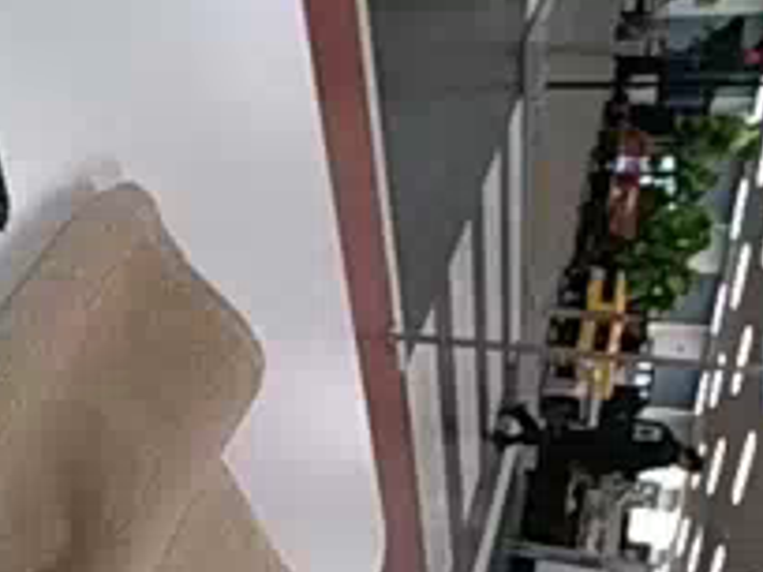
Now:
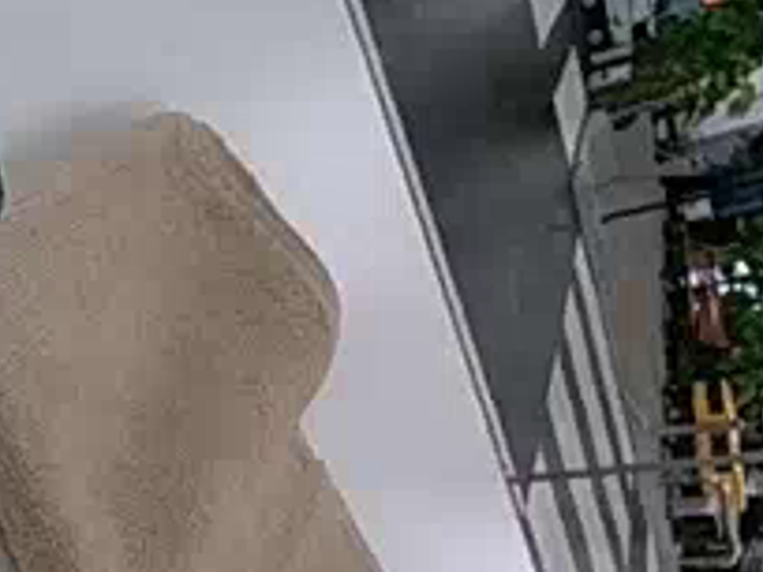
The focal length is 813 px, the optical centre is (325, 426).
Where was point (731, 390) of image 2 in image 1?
[625, 284]
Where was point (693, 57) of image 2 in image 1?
out of view
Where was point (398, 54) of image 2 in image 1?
out of view
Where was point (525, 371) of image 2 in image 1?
[434, 228]
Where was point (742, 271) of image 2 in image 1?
[667, 166]
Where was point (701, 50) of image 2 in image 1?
out of view
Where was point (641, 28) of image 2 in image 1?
out of view
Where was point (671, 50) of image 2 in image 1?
out of view
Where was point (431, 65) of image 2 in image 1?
out of view
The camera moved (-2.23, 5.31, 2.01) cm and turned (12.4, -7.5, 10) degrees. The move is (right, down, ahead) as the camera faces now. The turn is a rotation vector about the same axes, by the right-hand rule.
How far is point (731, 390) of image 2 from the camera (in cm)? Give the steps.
Match in image 1: (625, 284)
Lens distortion: small
Corrected for the turn = (625, 284) rotated by (-12.4, 7.5, -10) degrees = (729, 397)
Disparity in y = 397 − 390 = 7 px, too small to triangulate
Depth by eye ≈ 958.6 cm
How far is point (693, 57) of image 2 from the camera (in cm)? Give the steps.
Match in image 1: out of view, so can't triangulate
Depth by eye ≈ 796.7 cm
